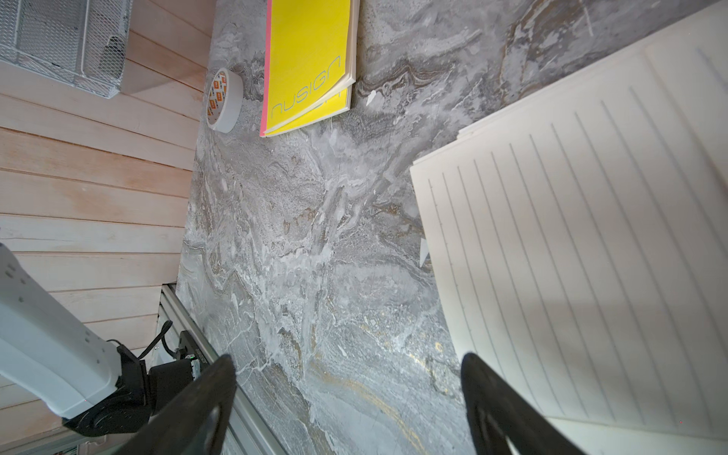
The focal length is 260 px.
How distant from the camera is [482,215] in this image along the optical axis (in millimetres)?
131

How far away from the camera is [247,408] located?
32.2 cm

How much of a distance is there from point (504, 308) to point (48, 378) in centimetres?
40.8

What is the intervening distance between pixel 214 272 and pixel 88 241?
31.6cm

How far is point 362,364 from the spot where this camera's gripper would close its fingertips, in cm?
12.5

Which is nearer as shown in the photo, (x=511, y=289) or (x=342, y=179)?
(x=511, y=289)

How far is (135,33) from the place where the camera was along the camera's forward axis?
51.8 cm

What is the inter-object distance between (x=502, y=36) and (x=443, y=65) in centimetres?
3.7

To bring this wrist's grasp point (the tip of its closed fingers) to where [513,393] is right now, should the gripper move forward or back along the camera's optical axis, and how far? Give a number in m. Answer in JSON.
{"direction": "back", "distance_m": 0.022}

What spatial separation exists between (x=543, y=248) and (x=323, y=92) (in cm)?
21.0

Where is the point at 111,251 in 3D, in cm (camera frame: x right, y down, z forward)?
(-50.5, 5.5, 54.0)

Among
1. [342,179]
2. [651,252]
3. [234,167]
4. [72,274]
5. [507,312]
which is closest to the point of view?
[651,252]

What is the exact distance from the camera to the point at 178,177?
0.602 meters

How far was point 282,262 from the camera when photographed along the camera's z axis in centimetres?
29.5

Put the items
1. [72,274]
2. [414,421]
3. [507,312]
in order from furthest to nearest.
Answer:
[72,274]
[414,421]
[507,312]

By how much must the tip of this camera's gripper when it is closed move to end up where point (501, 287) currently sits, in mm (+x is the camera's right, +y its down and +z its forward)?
(76, -21, 33)

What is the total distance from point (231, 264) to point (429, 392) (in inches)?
12.60

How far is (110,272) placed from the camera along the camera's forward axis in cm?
54.5

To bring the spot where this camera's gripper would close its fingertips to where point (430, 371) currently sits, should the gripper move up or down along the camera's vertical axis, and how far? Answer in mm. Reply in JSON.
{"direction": "down", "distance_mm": 40}

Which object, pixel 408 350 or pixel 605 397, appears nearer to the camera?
pixel 605 397

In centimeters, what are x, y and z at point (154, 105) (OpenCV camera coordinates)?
(-42.6, -24.1, 55.4)

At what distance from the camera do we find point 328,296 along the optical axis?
0.788ft

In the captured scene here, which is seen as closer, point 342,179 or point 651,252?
point 651,252

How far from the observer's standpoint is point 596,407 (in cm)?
11.2

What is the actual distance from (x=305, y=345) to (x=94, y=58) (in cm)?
57.3

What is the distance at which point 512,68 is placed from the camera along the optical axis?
5.99 inches

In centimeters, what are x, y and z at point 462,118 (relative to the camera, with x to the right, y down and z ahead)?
(7.5, -6.6, 17.0)
